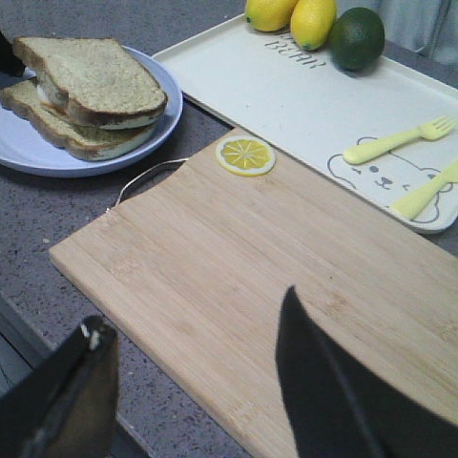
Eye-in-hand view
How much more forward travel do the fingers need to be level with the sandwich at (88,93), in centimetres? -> 34.2cm
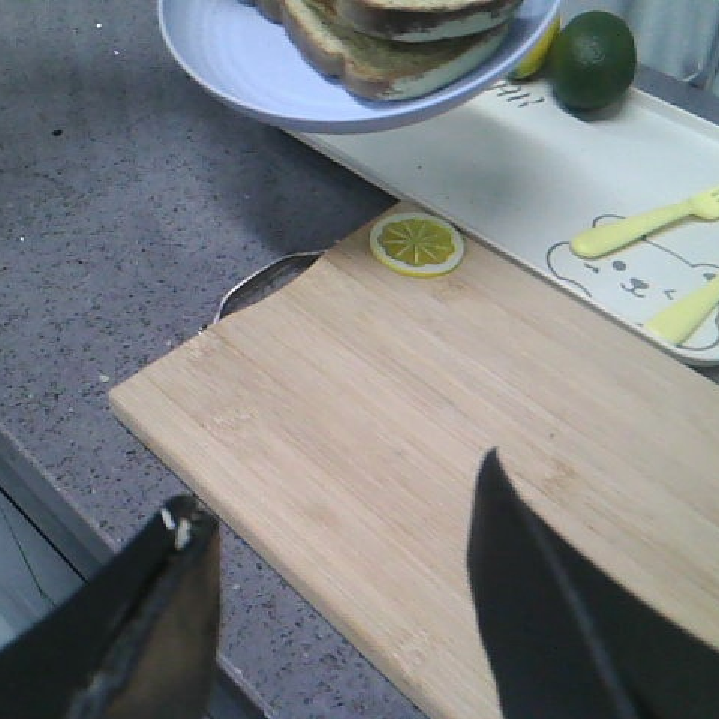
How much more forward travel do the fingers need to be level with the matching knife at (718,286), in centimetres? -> 35.9cm
